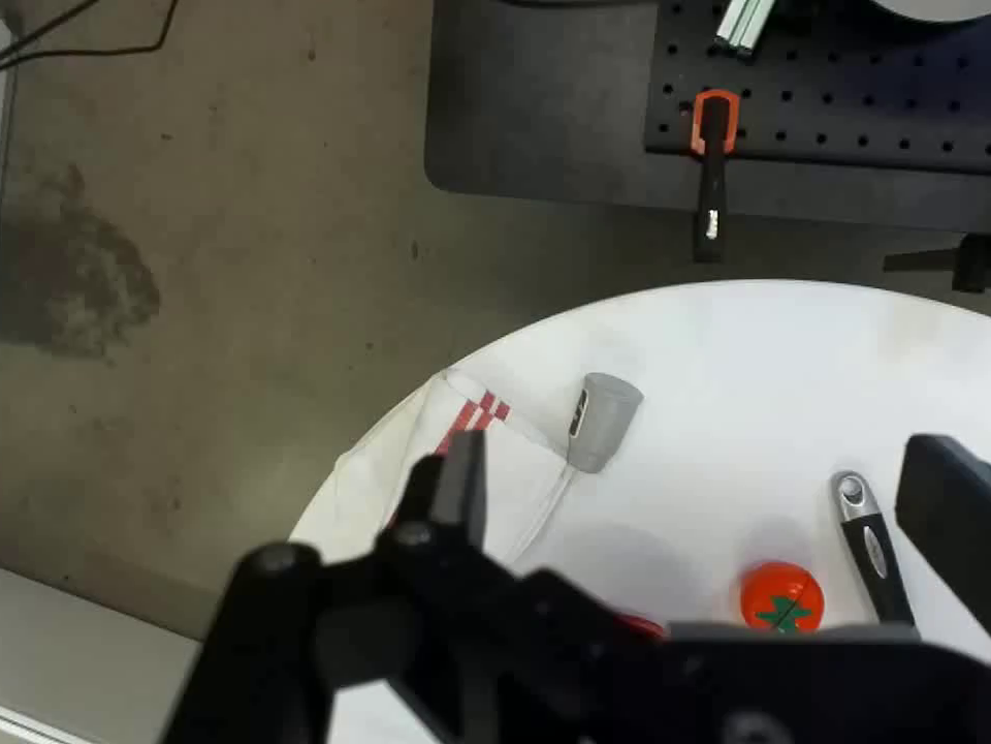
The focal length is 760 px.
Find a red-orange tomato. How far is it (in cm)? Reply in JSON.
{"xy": [780, 596], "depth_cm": 55.9}
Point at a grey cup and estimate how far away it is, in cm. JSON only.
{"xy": [605, 417], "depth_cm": 58.3}
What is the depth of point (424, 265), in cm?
139.0
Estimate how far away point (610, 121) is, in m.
0.55
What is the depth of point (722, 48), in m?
0.51
